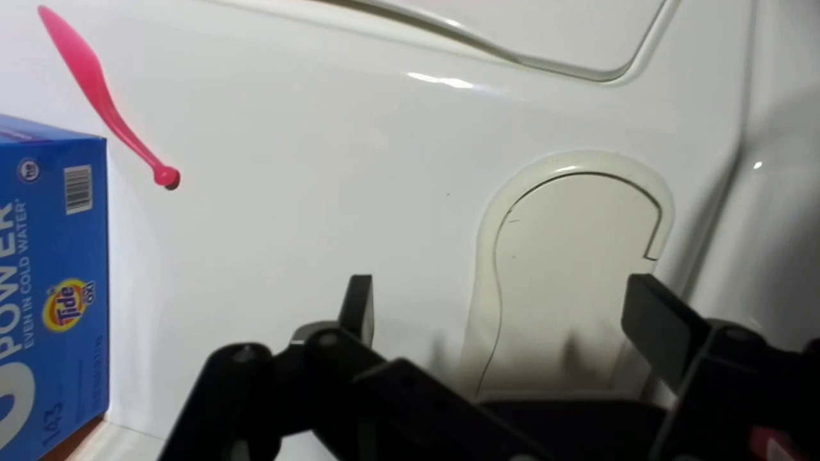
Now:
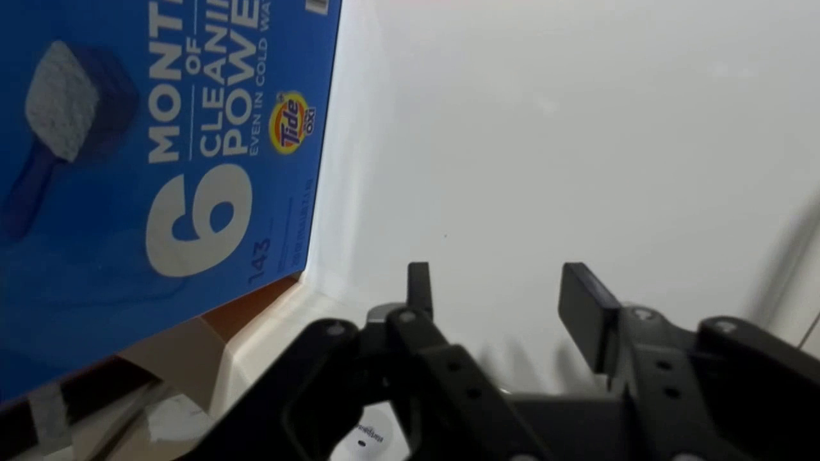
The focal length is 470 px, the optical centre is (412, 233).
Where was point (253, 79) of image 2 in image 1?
[18, 291]
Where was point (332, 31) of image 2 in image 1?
[102, 218]
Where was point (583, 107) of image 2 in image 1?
[311, 273]
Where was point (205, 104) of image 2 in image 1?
out of view
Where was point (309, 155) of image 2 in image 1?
[94, 319]
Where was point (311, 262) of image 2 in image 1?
[113, 400]
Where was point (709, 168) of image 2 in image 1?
[396, 314]
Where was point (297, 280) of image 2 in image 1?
[102, 419]
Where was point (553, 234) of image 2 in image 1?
hidden
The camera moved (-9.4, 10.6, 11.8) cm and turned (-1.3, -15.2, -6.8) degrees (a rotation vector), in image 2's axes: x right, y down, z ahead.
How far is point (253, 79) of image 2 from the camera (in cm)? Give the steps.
Match in image 1: (18, 291)
Lens distortion: small
Corrected for the turn = (18, 291) rotated by (1.3, 15.2, 6.8) degrees = (193, 239)
Disparity in y = 239 − 79 = 160 px
Pixels from centre = 239 − 233 = 6 px
Depth = (focal length × move down − pixels from centre × move ahead) ÷ disparity = (470 × 10.6 − 6 × 11.8) ÷ 160 = (4982 − 70.8) ÷ 160 = 4911.2 ÷ 160 = 30.7 cm
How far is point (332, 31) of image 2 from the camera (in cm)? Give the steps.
Match in image 1: (102, 218)
Lens distortion: small
Corrected for the turn = (102, 218) rotated by (1.3, 15.2, 6.8) degrees = (261, 184)
Disparity in y = 184 − 31 = 153 px
Pixels from centre = 184 − 233 = -49 px
Depth = (focal length × move down − pixels from centre × move ahead) ÷ disparity = (470 × 10.6 − (-49) × 11.8) ÷ 153 = (4982 − (-578.2)) ÷ 153 = 5560.2 ÷ 153 = 36.3 cm
